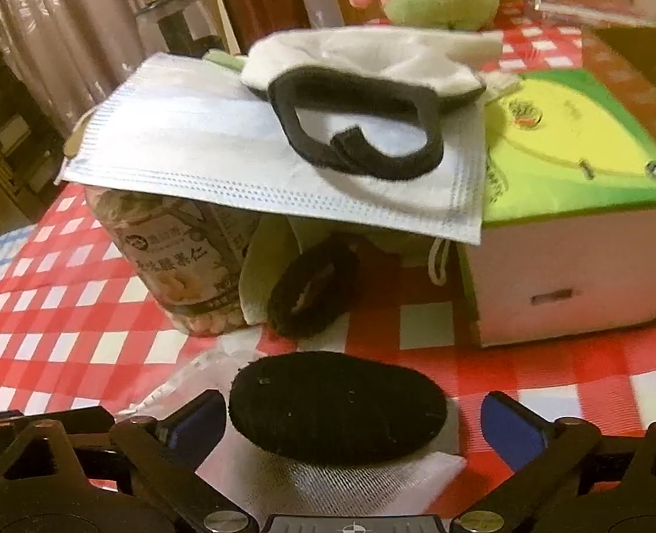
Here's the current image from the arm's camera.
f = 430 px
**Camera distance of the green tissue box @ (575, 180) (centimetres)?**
13.4

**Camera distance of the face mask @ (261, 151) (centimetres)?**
15.6

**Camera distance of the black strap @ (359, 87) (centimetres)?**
15.5

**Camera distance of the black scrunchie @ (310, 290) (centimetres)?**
22.7

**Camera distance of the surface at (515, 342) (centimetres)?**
18.5

